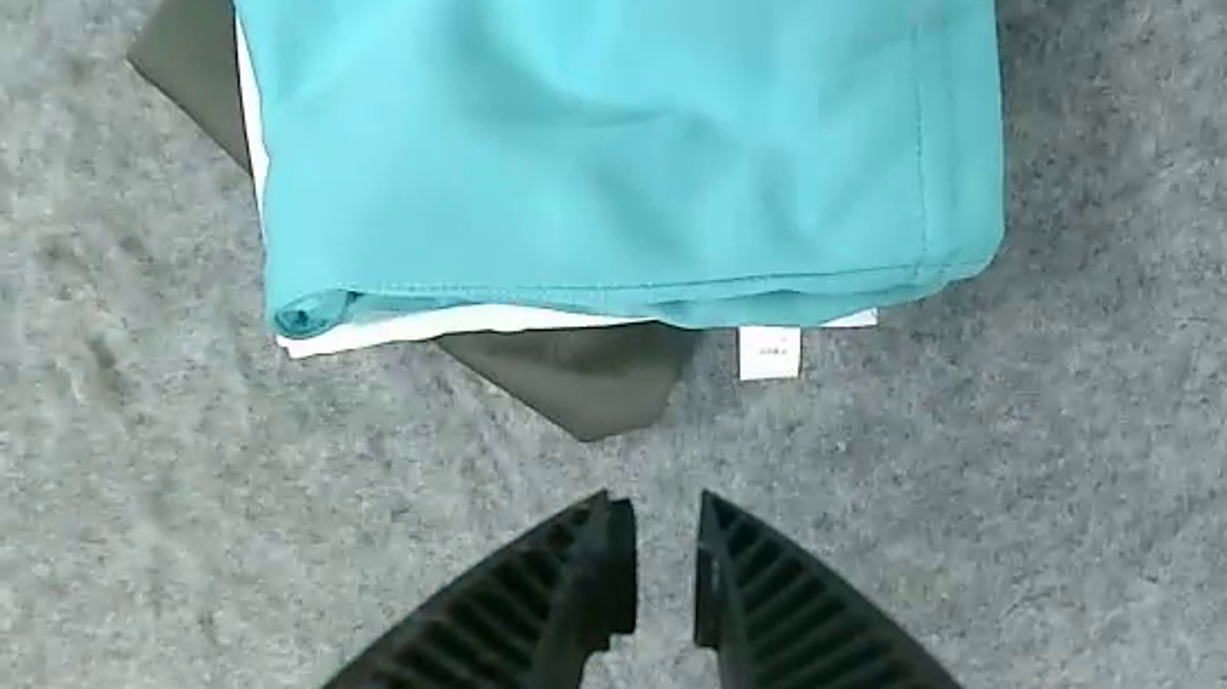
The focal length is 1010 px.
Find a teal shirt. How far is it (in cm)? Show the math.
Pixel: (625, 81)
Edge pixels: (261, 95), (996, 80)
Span in pixels = √((996 - 261)² + (95 - 80)²) = 735 px
Actual span ≈ 15.6 cm
Distance from the camera = focal length × actual span / span in pixels = 1010 × 15.6 / 735 = 21.4 cm
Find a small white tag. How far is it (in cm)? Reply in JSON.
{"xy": [761, 352], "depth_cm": 26.7}
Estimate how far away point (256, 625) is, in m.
0.284
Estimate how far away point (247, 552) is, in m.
0.281
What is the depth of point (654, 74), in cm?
20.8
